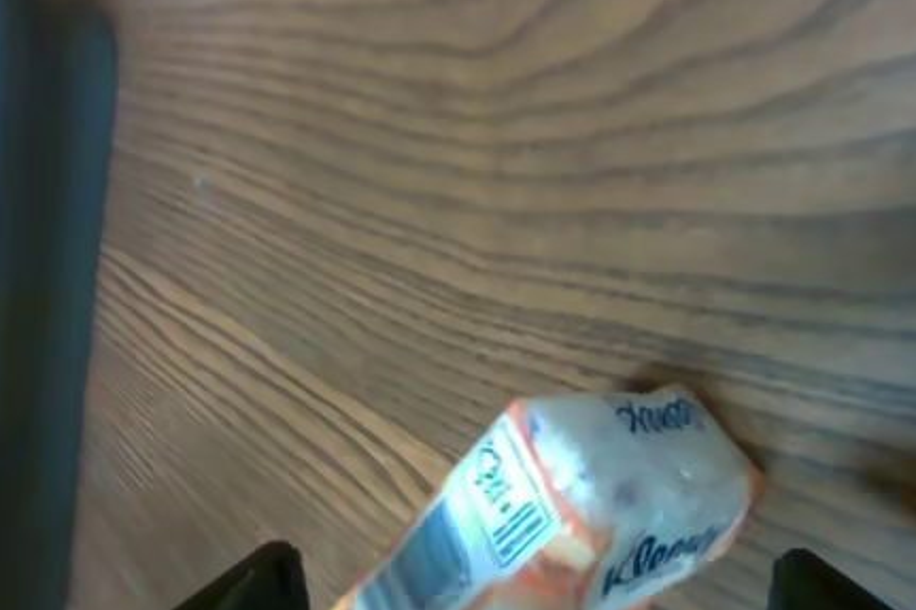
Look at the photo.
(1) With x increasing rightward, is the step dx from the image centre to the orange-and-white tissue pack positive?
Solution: Yes.
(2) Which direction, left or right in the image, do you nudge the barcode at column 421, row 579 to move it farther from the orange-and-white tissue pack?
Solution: Left.
